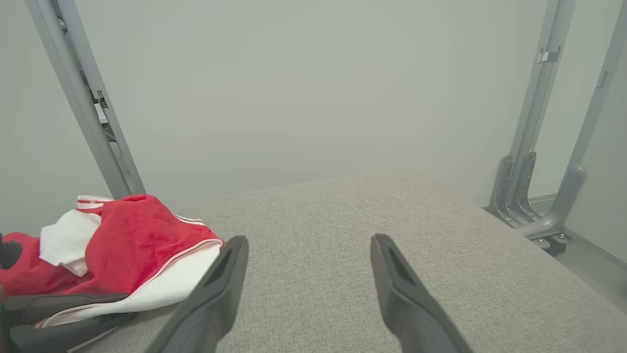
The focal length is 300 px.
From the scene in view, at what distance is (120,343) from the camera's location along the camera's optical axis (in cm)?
20.2

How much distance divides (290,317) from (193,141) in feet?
1.82

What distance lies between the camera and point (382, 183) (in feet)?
1.49

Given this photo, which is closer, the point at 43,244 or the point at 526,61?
the point at 43,244

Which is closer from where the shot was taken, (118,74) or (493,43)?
(118,74)

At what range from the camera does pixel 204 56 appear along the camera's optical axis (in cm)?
62.5

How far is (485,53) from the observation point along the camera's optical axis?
72.7cm

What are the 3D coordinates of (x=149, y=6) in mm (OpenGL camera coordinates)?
(-297, 307, -577)

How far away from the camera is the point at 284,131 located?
711 millimetres

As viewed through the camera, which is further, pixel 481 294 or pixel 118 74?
pixel 118 74

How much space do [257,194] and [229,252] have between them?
357 mm

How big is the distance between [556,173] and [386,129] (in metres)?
0.53

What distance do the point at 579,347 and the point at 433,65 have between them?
0.64 meters

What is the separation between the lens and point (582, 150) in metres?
0.72

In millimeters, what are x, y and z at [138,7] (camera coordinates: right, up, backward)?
(-317, 305, -574)

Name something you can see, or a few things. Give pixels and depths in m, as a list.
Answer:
- pale wall [311, 64]: 0.668 m
- surface stand grey metal posts [78, 95]: 0.599 m

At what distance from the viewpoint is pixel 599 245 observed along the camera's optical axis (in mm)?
682

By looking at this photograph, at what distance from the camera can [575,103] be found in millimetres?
746
